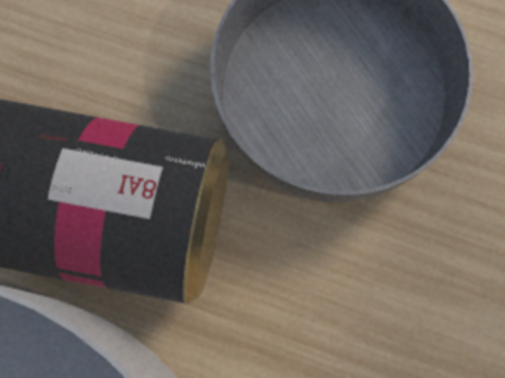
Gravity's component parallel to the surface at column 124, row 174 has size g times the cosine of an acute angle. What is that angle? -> 78°
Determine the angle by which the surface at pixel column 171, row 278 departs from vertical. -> 38°
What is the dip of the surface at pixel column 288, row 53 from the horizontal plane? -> 0°
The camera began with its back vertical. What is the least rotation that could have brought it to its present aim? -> 79°
